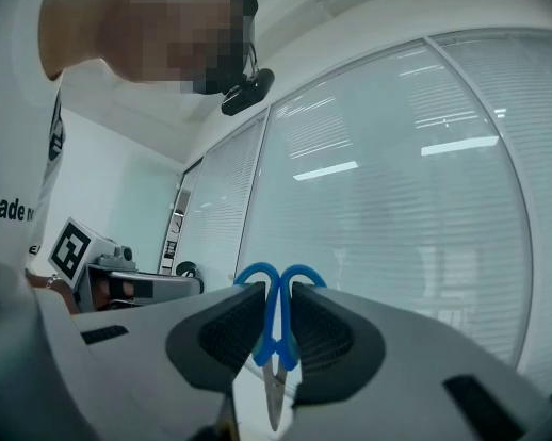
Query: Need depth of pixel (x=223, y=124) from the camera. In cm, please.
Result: 153.9
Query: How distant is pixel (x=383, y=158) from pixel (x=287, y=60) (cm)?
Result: 141.0
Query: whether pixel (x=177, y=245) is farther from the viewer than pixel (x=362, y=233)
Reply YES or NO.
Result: YES
